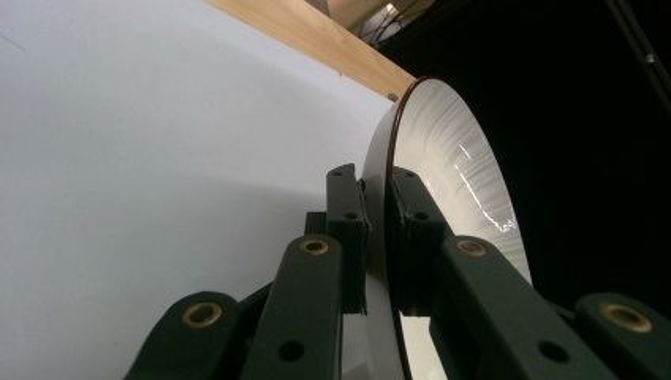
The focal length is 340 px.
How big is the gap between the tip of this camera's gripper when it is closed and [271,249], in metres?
0.09

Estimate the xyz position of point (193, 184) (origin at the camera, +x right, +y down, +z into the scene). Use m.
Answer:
(-0.066, -0.002, 0.160)

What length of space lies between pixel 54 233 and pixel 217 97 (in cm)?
10.3

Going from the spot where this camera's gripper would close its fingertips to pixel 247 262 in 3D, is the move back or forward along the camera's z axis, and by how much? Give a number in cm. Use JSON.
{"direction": "forward", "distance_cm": 5.5}

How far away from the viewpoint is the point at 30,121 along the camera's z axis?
12.1 centimetres

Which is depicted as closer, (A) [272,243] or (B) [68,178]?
(B) [68,178]

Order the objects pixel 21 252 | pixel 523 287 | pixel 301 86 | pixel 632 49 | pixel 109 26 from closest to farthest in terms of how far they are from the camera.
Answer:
1. pixel 523 287
2. pixel 21 252
3. pixel 109 26
4. pixel 301 86
5. pixel 632 49

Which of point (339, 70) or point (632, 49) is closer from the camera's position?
point (339, 70)

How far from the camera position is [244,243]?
6.70 inches

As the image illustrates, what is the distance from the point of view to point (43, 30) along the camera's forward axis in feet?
0.44

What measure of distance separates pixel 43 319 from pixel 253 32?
19.8cm

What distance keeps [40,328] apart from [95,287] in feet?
0.06

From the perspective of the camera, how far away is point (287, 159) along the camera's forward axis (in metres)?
0.21

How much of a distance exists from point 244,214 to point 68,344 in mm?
86

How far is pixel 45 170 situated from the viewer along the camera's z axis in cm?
11.9

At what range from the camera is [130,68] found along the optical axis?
0.512ft

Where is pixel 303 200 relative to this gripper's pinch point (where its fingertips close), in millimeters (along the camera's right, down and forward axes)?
(-30, 0, 99)

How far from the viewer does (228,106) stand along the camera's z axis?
0.631ft

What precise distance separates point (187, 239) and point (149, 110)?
0.204 feet

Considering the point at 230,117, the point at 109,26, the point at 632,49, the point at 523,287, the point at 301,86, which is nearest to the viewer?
the point at 523,287

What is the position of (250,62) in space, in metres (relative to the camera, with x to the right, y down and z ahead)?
(-0.053, -0.081, 0.220)

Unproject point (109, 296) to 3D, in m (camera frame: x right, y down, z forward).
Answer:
(-0.079, 0.038, 0.121)

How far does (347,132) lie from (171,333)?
0.779 feet

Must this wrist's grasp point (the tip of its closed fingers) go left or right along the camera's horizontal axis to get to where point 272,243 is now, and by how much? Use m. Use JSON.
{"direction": "left", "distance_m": 0.043}

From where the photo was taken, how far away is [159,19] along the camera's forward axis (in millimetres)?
177

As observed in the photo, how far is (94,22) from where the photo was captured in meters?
0.15

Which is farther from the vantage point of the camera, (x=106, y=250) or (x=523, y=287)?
(x=106, y=250)
